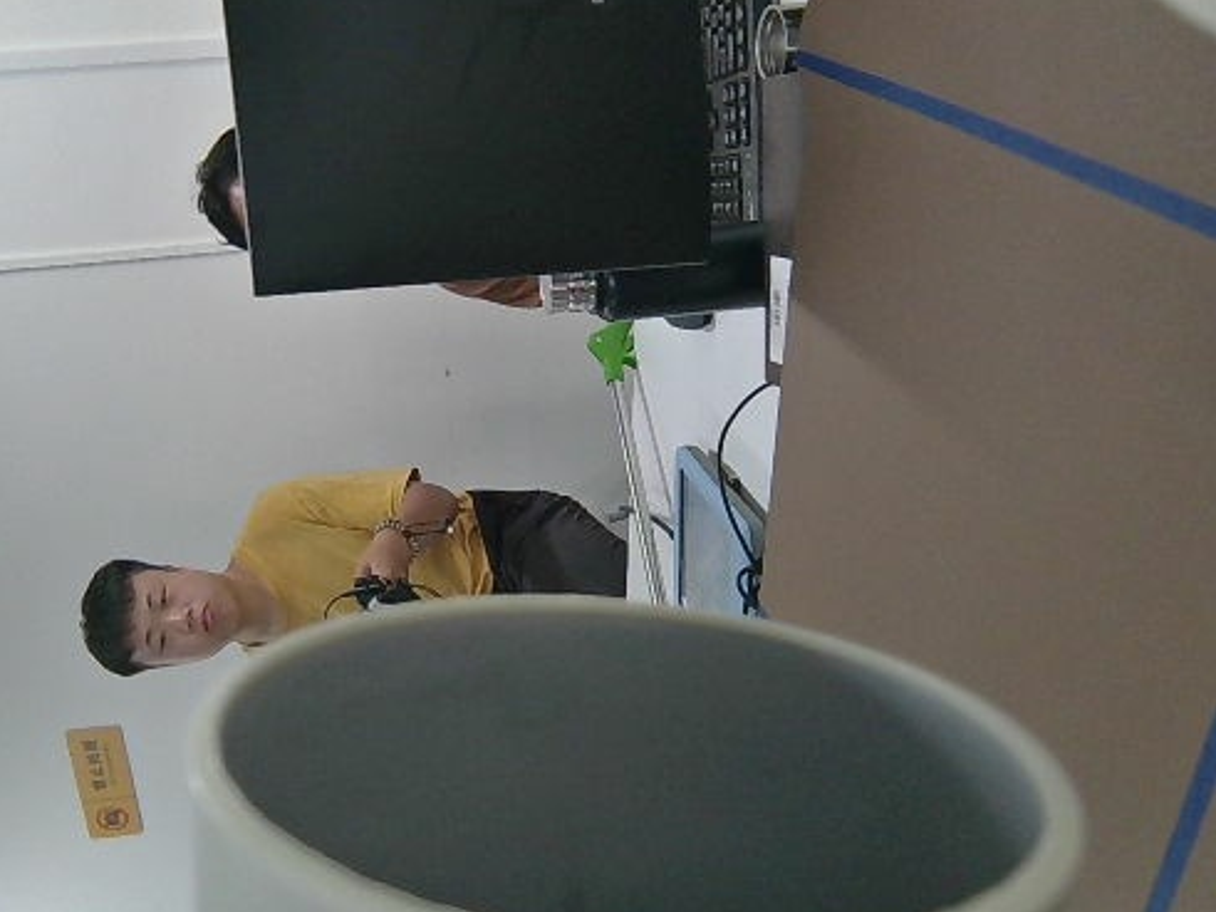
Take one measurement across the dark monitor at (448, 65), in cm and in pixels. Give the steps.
True size ≈ 31.3 cm
Endpoints: (233, 81), (700, 47)
Apparent size = √((700 − 233)² + (81 − 47)²) = 468 px
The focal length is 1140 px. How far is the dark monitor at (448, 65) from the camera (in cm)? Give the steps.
Distance = focal length × true size / apparent size = 1140 × 31.3 / 468 = 76.2 cm
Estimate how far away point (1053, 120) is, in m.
0.471
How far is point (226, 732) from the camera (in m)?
0.124
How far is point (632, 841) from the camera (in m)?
0.149
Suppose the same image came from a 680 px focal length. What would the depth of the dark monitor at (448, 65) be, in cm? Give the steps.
Distance = focal length × true size / apparent size = 680 × 31.3 / 468 = 45.5 cm
